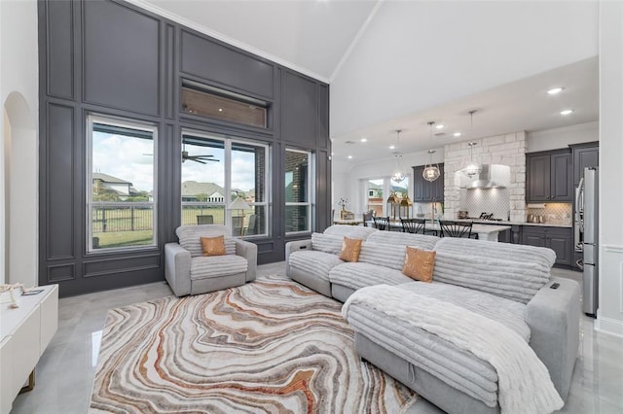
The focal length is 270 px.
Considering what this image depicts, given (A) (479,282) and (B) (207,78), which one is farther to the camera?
(B) (207,78)

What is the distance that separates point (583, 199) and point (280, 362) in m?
3.89

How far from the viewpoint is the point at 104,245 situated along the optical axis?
3900mm

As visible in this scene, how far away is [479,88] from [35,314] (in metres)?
5.26

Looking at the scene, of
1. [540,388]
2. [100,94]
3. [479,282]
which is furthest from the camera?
[100,94]

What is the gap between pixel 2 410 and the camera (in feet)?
4.28

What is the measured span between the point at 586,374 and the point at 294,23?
19.9ft

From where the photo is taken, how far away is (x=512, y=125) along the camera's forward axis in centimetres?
540

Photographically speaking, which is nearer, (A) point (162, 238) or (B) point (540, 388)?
(B) point (540, 388)

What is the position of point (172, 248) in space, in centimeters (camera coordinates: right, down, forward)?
(-196, 59, 376)

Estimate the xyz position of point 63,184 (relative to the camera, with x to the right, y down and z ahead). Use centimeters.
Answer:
(-328, -30, 352)

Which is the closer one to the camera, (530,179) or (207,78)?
(207,78)

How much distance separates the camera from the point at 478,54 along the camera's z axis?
12.3 ft

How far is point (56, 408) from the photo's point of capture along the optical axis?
1.62 m

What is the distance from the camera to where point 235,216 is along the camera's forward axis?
5188 mm

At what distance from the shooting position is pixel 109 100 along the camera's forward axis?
381 cm

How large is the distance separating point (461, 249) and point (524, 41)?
111 inches

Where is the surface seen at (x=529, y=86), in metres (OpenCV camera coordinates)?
(2.96, -1.63, 3.61)

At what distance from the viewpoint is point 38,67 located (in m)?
3.33

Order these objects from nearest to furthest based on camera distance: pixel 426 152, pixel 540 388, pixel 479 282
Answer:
pixel 540 388
pixel 479 282
pixel 426 152

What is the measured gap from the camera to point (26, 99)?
2.93m

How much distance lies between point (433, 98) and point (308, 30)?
2.80 m

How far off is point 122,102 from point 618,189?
610 cm
